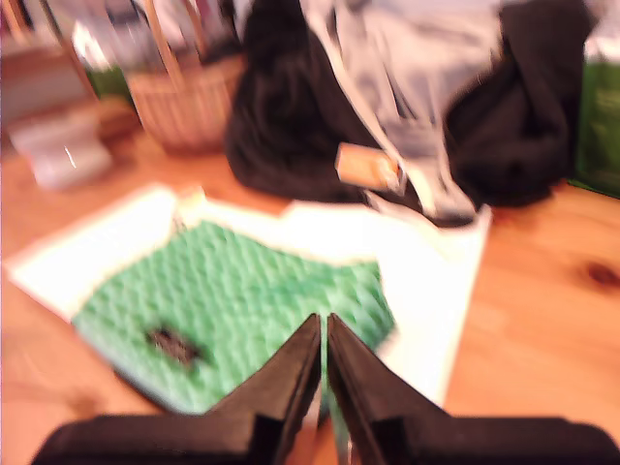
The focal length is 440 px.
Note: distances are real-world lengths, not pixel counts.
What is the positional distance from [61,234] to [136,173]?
0.17 metres

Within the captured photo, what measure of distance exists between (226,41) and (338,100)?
27.4 centimetres

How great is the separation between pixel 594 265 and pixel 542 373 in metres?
0.12

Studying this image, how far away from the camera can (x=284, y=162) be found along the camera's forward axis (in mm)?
565

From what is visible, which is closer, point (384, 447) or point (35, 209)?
point (384, 447)

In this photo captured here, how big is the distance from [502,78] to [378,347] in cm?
32.4

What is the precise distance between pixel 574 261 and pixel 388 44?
323 millimetres

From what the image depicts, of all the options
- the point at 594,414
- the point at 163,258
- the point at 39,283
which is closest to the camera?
the point at 594,414

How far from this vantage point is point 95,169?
27.97 inches

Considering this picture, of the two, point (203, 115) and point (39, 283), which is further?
point (203, 115)

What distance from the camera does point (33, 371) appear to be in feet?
1.12

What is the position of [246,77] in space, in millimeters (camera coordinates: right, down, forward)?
(-97, -219, 612)

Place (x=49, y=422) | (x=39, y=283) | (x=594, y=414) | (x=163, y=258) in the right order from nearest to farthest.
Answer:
(x=594, y=414)
(x=49, y=422)
(x=163, y=258)
(x=39, y=283)

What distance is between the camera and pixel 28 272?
0.47m

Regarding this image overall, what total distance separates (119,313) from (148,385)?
64mm

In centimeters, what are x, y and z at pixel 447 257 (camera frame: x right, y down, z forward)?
(11.3, 1.9, 37.9)

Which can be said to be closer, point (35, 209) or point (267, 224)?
point (267, 224)

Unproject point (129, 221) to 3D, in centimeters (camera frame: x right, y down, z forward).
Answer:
(-22.8, -1.7, 53.6)

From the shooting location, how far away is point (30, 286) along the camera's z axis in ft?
1.46

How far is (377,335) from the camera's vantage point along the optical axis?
27.5cm

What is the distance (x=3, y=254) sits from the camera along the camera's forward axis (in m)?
0.52

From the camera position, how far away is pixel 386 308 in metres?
0.28

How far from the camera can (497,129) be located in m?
0.43
